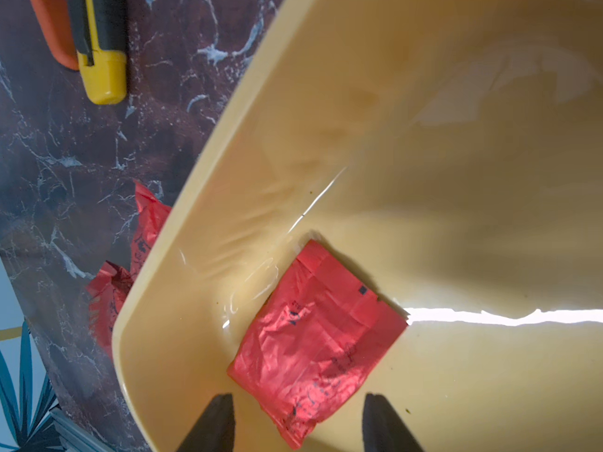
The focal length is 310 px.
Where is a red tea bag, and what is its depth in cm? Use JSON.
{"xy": [321, 333], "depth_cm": 14.0}
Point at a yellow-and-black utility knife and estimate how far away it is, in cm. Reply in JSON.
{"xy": [104, 19], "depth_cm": 16.8}
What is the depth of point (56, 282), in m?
0.355
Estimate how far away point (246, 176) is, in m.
0.099
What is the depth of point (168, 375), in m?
0.177
